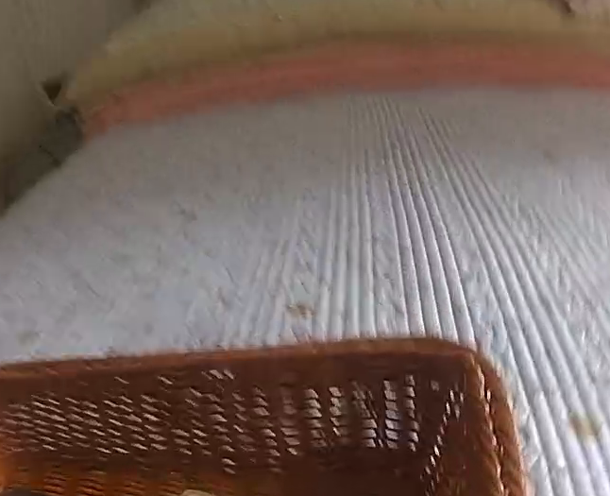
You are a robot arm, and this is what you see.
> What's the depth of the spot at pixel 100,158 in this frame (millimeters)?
Maybe 907 mm.
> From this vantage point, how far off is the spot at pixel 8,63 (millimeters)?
1736 mm.
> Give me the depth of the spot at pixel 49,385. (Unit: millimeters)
Somewhere near 279 mm.
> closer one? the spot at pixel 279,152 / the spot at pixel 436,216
I'd say the spot at pixel 436,216.
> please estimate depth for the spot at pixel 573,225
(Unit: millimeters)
Roughly 494 mm from the viewpoint.
